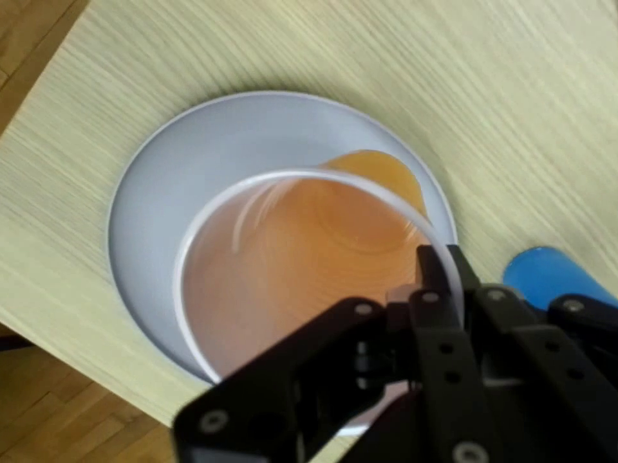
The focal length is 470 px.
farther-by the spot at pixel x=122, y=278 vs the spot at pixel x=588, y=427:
13 inches
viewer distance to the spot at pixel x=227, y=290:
7 inches
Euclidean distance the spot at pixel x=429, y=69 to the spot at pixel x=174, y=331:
11 inches
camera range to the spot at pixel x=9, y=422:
62 inches
